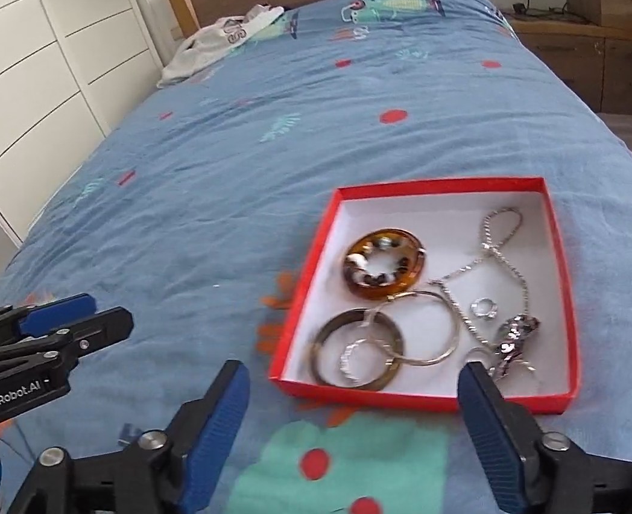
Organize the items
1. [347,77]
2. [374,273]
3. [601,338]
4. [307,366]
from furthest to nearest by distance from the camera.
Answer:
[347,77] > [374,273] > [307,366] > [601,338]

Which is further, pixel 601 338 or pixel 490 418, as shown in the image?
pixel 601 338

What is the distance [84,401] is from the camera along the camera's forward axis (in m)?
0.318

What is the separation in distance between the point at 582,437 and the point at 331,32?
4.431ft

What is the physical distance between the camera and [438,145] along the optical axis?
416mm

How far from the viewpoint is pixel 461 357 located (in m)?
0.232

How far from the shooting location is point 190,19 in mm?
1685

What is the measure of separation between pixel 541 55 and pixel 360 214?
56.02 inches

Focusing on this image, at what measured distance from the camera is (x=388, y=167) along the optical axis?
1.366ft

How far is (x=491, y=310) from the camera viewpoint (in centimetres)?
24.6

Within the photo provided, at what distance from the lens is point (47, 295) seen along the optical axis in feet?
1.607

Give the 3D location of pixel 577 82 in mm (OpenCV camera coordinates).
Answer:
(1098, -771, 1175)

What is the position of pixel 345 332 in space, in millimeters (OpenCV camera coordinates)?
(22, 58, 281)

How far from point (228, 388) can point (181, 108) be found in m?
1.053

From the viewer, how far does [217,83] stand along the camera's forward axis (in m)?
1.052

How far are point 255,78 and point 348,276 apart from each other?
0.828m

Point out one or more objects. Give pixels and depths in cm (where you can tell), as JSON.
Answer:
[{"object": "silver wristwatch", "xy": [514, 335], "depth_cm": 22.5}, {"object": "dark brown bangle", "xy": [357, 349]}, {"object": "thin gold hoop", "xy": [420, 329]}, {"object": "blue patterned bedspread", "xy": [237, 172], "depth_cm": 52.2}, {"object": "silver chain necklace", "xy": [502, 244]}, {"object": "white floor", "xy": [543, 289], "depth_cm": 23.8}]

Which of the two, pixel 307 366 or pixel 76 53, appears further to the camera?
pixel 76 53
